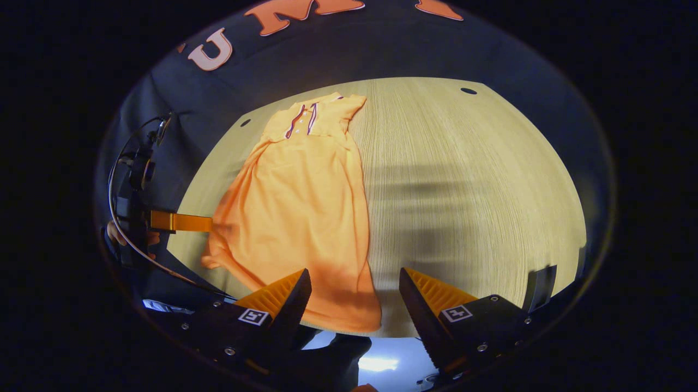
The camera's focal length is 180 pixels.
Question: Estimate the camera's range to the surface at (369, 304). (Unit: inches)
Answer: 6.2 inches

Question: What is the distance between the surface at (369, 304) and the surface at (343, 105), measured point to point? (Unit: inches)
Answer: 16.9 inches

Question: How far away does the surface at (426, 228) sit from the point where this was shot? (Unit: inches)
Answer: 7.5 inches

